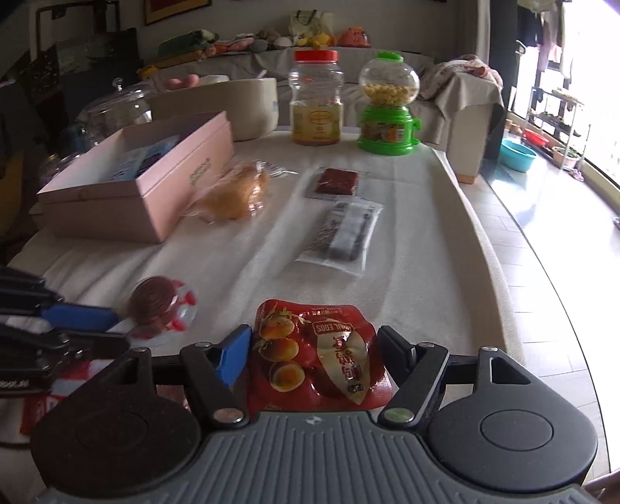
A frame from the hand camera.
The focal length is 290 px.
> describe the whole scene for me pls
A table with a pale cloth holds small packets, an open box, a big bowl and a couple of plastic containers, with black gripper parts in the foreground. Behind it is a piece of furniture with assorted items piled on top. On the right, a shiny floor leads to a bright area with a rack and some basins.
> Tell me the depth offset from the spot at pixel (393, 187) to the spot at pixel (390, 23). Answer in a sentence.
In this image, the spot at pixel (390, 23) is behind the spot at pixel (393, 187) by roughly 47.7 inches.
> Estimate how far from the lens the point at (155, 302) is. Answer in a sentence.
Along the camera's viewing axis, the point at (155, 302) is 6.4 inches out.
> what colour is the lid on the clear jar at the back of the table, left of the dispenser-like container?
Red
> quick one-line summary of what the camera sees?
A gripper at a cloth-covered table with packets, jars and a box on it, inside a room.
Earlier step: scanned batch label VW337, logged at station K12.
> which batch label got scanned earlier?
VW337
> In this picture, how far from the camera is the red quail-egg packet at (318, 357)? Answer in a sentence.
The red quail-egg packet at (318, 357) is at a depth of 4.8 inches.
